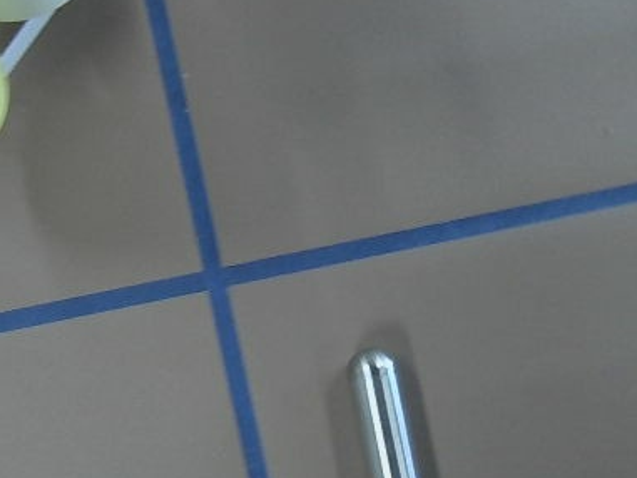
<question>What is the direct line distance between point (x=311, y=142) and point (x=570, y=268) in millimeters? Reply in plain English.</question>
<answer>About 142mm apart.</answer>
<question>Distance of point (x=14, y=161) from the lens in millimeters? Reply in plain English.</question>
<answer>It's 371mm away.</answer>
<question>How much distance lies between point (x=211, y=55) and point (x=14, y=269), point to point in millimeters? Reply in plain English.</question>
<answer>approx 141mm</answer>
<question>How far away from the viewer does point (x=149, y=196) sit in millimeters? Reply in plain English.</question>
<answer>The depth is 376mm.</answer>
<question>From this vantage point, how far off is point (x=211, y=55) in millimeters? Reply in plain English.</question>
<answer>It's roughly 385mm from the lens.</answer>
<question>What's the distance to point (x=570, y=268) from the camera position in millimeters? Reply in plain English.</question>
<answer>The camera is 392mm from point (x=570, y=268).</answer>
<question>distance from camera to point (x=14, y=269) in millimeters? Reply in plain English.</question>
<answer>Depth: 366mm.</answer>
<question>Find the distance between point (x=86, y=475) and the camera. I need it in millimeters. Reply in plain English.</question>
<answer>Close to 361mm.</answer>
